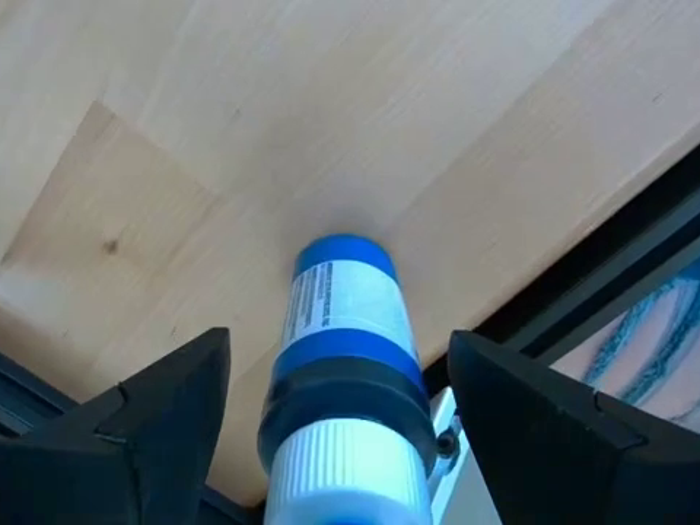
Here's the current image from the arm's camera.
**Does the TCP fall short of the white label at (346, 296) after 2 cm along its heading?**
no

